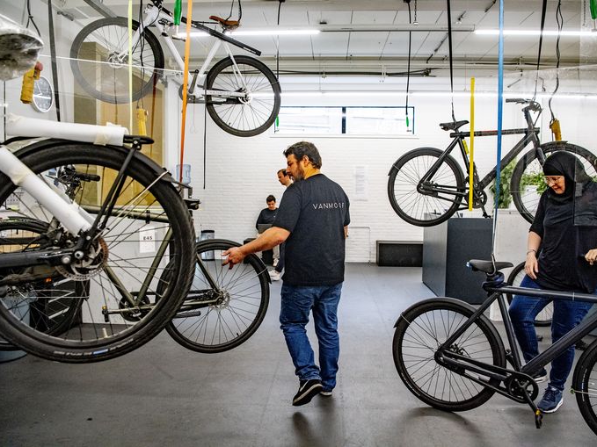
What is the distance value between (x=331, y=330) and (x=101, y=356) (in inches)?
65.8

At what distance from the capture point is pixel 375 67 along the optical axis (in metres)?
8.48

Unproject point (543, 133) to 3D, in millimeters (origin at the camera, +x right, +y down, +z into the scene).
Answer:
(1991, -728, 3734)

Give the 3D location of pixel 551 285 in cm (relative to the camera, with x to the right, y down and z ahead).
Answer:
(148, 37, 269)

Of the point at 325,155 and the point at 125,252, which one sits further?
the point at 325,155

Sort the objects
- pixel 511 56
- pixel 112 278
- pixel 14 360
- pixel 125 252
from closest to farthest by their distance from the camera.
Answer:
pixel 112 278
pixel 14 360
pixel 125 252
pixel 511 56

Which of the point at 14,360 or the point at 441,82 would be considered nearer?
the point at 14,360

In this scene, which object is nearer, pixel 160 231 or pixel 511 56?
pixel 160 231

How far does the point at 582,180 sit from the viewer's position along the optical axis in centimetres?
245

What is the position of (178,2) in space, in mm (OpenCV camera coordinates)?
(-769, -1415, 2975)

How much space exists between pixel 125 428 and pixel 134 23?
315 centimetres

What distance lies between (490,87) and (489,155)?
63.6 inches

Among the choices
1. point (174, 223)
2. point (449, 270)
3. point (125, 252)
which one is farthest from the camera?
point (449, 270)

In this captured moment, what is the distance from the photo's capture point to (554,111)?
11.7ft

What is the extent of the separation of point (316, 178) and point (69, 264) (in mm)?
1666

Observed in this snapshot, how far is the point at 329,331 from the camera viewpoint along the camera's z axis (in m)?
2.90

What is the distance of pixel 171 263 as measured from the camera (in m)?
1.91

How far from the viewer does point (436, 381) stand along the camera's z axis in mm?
3082

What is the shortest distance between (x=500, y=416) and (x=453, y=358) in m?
0.46

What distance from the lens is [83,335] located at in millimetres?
4135

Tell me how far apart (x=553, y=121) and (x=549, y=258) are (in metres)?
1.41

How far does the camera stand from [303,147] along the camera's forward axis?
2.86m

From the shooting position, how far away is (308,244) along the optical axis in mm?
2765
